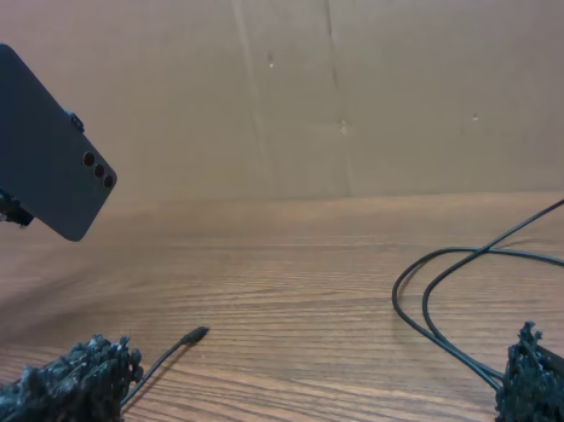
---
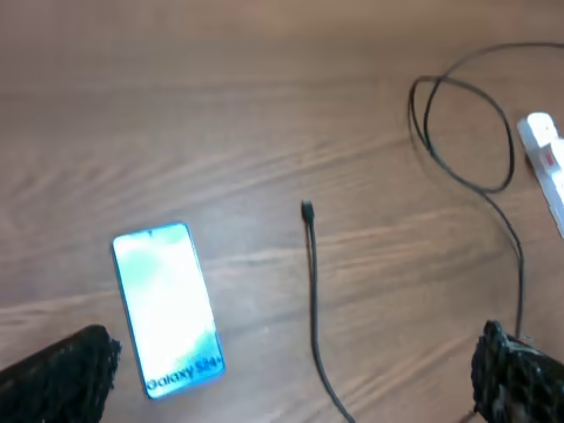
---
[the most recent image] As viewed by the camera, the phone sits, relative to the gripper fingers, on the left.
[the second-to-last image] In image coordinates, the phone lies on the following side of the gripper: left.
